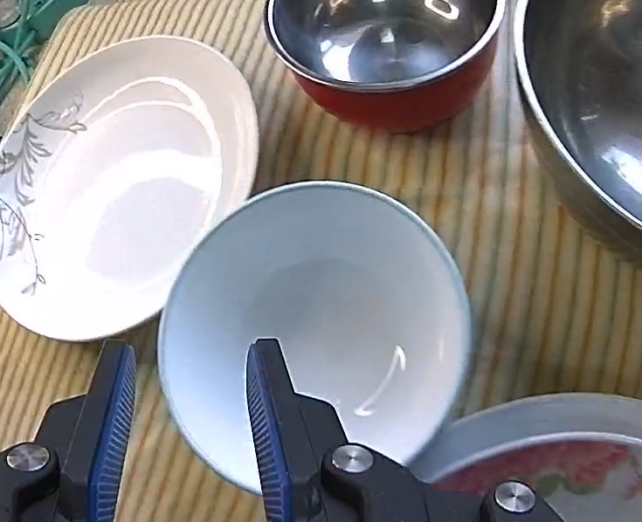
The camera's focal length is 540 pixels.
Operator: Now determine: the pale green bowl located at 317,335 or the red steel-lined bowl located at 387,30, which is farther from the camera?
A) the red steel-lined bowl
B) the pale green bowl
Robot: A
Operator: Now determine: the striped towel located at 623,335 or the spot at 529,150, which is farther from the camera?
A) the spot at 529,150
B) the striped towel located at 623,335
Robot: A
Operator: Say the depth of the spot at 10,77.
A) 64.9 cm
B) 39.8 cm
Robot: B
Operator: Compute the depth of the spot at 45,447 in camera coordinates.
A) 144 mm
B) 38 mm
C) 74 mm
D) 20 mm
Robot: C
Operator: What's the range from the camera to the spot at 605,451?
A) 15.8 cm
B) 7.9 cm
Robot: A
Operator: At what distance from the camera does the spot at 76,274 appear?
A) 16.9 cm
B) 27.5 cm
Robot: B
